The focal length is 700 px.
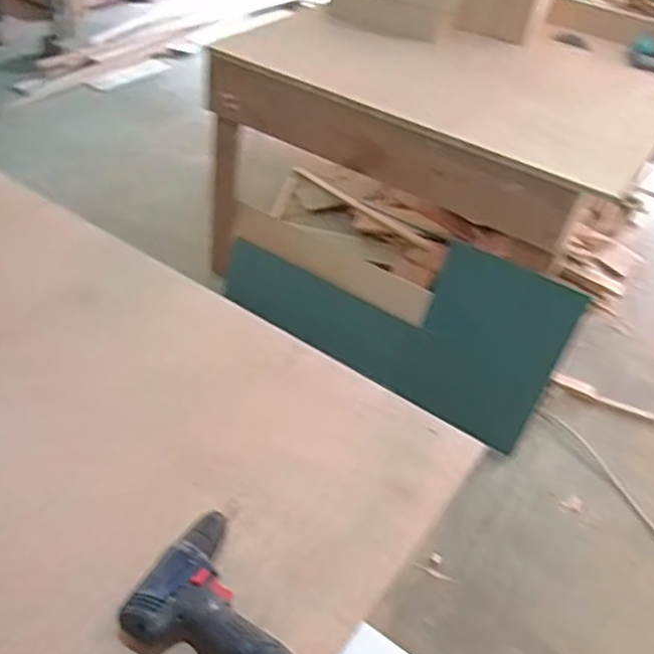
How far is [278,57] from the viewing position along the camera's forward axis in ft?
7.28

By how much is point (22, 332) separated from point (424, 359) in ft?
4.36

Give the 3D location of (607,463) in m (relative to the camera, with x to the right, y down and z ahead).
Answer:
(0.830, 0.409, 2.135)

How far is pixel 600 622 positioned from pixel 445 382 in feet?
2.45

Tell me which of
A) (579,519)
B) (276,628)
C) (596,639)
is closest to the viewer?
(276,628)

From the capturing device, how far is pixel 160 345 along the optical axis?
3.691ft

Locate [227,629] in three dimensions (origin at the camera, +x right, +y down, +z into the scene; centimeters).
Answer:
(-10.3, 31.5, 70.7)

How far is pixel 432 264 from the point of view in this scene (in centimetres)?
237.3

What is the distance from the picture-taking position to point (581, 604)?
1.72 m

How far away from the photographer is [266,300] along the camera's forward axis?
2.35m

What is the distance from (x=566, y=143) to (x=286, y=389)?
1.30 m

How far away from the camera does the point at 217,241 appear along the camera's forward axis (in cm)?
230.7

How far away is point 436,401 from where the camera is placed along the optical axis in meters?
2.12

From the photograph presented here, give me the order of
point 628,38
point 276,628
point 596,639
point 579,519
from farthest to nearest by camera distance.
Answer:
point 628,38
point 579,519
point 596,639
point 276,628

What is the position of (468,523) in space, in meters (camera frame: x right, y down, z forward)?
(0.369, 0.519, 1.847)

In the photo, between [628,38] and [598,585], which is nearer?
[598,585]

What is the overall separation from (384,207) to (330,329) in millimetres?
736

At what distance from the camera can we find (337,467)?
94.9 centimetres

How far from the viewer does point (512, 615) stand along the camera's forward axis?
5.476 ft

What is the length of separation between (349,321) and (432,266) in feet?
1.12

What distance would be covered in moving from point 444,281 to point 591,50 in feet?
2.88

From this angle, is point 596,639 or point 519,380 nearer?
point 596,639

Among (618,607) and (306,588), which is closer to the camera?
(306,588)
